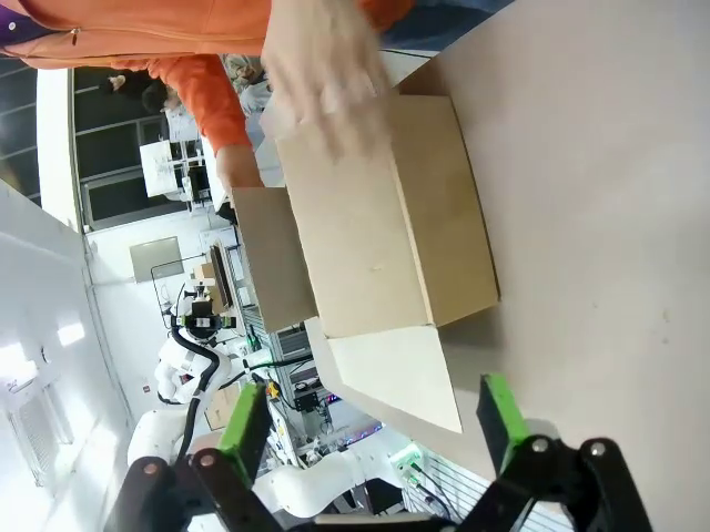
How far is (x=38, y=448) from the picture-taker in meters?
2.021

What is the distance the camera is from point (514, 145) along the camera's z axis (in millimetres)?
369

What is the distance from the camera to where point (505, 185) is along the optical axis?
15.59 inches

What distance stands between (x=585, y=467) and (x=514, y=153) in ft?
1.156

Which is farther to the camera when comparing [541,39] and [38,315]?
[38,315]

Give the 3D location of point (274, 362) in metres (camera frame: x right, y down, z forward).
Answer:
(-0.470, 0.511, 2.251)

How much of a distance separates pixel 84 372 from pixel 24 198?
195.0 cm

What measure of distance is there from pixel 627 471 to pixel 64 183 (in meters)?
5.652

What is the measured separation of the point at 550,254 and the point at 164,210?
18.016ft

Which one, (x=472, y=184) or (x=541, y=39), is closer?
(x=541, y=39)

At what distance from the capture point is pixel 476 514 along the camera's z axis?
0.247 ft

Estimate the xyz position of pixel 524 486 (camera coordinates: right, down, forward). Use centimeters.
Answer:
(4.1, 5.2, 8.2)

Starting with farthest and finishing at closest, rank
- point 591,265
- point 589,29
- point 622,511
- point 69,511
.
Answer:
1. point 69,511
2. point 591,265
3. point 589,29
4. point 622,511

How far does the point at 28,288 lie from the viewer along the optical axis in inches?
102.37

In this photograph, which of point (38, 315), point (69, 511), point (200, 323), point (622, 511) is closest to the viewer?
point (622, 511)

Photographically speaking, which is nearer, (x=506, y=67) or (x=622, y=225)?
(x=622, y=225)

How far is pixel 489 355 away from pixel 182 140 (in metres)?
4.402

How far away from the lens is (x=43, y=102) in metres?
3.770

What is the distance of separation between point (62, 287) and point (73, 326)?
0.443m

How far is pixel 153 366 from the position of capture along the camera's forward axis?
198.16 inches

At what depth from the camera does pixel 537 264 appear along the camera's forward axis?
38.3 cm

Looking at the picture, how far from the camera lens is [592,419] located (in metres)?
0.349

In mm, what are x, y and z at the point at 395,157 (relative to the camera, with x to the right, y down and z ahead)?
(39, -115, 381)
